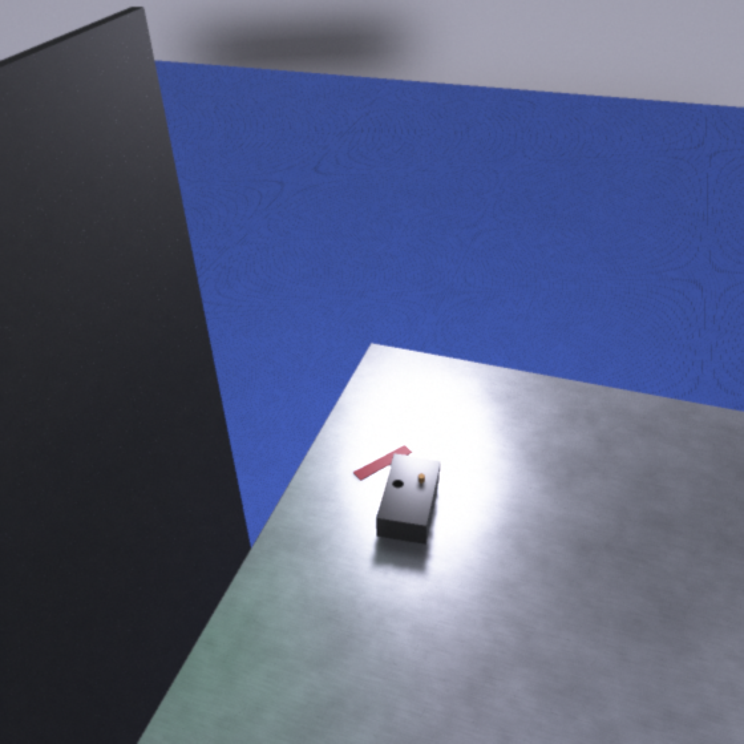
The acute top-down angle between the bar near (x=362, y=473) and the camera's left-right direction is 36°.
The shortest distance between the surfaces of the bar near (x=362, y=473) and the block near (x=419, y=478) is 0.5 inches.
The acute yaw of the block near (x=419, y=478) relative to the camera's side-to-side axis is 77°.
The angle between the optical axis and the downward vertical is 52°.
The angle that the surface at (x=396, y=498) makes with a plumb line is 90°.
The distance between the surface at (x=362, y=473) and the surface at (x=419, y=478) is 4.0 inches.
